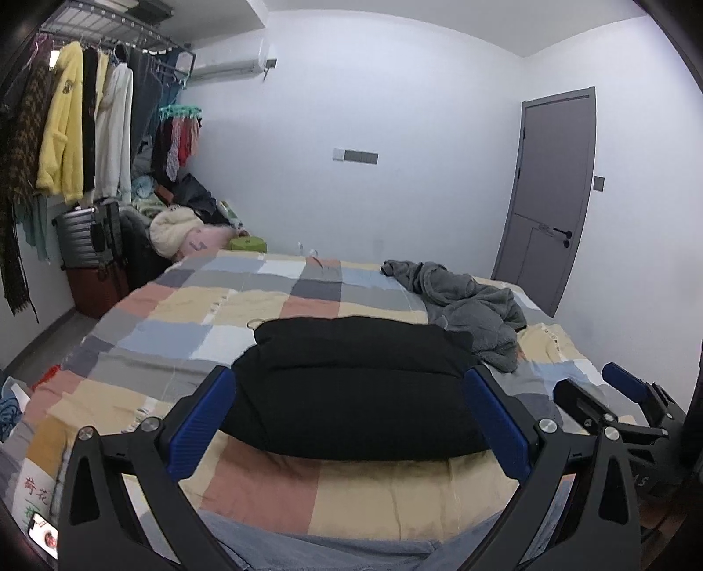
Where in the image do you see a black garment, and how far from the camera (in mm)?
(352, 387), 391mm
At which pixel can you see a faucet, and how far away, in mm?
Not in the image.
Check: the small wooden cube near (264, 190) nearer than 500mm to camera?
Not found.
